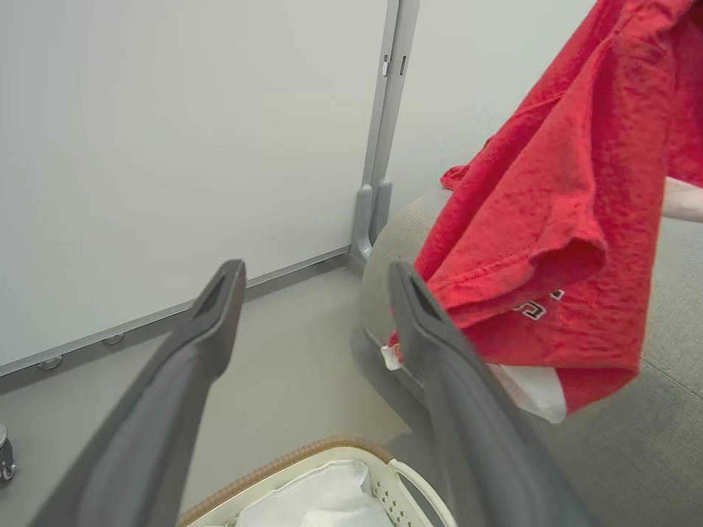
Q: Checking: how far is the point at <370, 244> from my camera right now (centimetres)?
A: Maybe 92cm.
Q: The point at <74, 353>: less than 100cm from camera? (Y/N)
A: Y
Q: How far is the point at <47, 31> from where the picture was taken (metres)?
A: Roughly 0.34m.
